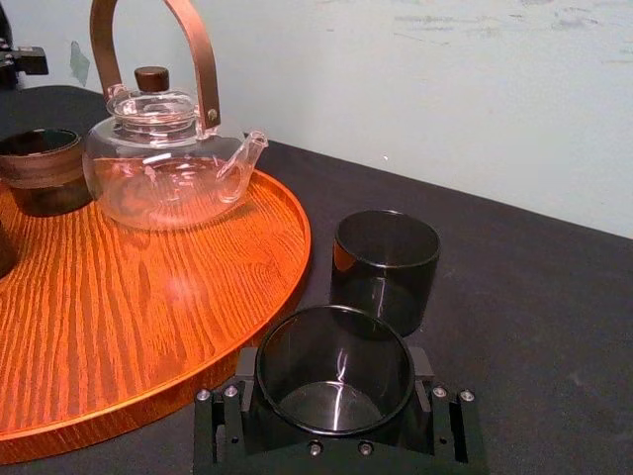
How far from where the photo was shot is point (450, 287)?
0.962 feet

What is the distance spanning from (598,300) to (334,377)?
21.9 cm

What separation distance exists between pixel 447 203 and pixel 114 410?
0.343 metres

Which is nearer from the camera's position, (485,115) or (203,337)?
(203,337)

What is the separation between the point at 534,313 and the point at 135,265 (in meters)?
0.296

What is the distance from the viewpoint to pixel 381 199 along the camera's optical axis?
16.13 inches

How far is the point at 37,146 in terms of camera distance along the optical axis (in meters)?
0.367

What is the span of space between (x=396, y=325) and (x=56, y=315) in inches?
8.67

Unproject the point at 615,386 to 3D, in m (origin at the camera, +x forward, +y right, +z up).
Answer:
(0.223, 0.172, -0.083)

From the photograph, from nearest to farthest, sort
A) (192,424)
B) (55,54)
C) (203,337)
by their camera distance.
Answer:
(192,424)
(203,337)
(55,54)

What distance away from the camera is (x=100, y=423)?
18.1 centimetres

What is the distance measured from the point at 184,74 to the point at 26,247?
388 mm

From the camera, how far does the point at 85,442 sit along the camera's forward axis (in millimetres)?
184

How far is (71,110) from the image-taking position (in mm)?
635

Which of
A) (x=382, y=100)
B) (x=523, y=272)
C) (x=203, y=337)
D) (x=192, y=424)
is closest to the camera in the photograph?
(x=192, y=424)

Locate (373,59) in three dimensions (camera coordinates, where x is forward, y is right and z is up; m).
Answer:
(0.424, 0.060, 0.201)

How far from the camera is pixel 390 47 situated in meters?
0.408

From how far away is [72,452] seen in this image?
7.22 inches

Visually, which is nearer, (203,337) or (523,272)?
(203,337)

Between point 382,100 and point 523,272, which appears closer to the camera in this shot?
point 523,272

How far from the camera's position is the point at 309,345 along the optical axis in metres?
0.193

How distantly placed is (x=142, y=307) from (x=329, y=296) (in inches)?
5.03

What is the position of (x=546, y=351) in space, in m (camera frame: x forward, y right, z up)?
(0.244, 0.144, -0.068)
